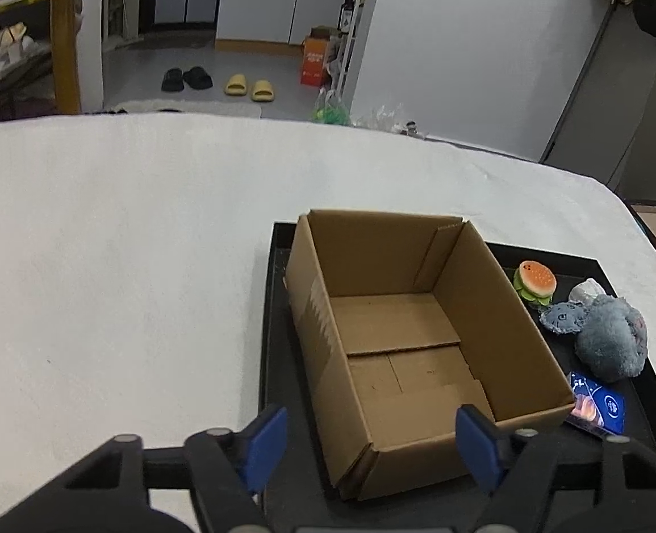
The range from the camera to the spot at 91,217 is 45.5 cm.
The distance between the lens and the spot at 375,78 is 151.5 cm.
From the lens, the spot at 161,3 is about 255.4 cm away.
Out of the spot at 331,429 and the spot at 320,149, closest to the camera is the spot at 331,429.
The camera's distance to the spot at 620,74 comes out to 119.9 cm.
